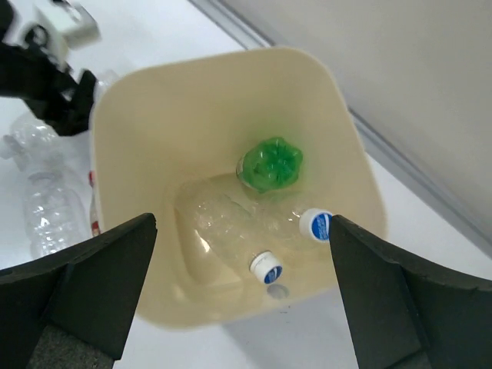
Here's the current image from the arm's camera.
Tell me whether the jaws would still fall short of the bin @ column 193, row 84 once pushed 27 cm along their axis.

no

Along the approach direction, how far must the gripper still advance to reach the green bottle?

16.5 cm

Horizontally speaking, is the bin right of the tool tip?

no

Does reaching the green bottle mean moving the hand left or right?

right

